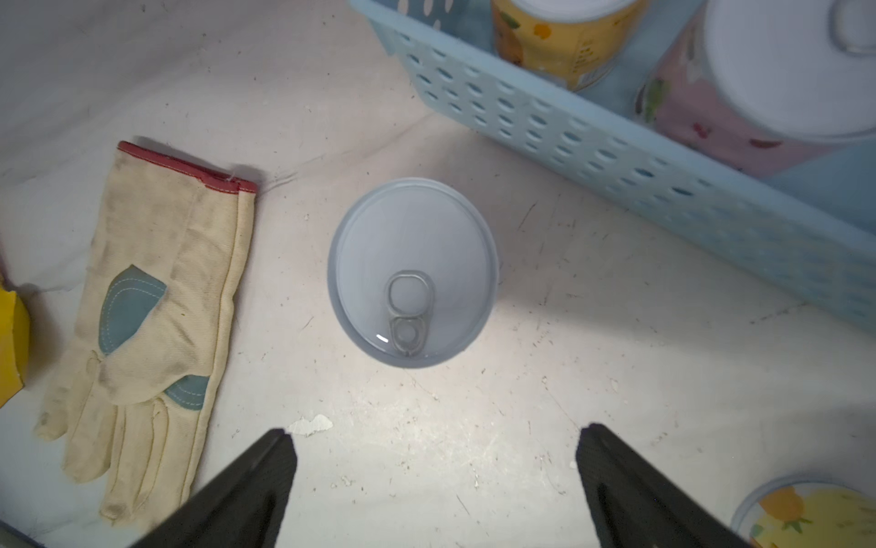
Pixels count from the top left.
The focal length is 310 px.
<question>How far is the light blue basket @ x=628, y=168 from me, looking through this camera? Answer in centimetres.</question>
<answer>12.0 cm</answer>
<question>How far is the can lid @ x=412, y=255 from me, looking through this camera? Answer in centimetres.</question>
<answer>13.2 cm</answer>
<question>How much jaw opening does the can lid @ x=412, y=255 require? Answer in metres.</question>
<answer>0.076 m</answer>
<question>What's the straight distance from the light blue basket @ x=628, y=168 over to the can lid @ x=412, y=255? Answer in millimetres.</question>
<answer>92 mm</answer>
